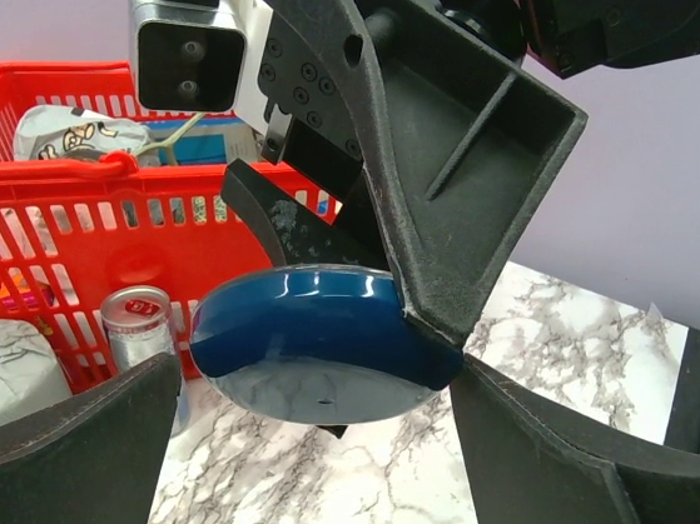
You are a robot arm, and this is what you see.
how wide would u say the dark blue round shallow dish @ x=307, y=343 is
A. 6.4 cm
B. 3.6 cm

A.

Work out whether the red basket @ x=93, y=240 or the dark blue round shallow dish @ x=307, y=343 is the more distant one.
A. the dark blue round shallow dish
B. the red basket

B.

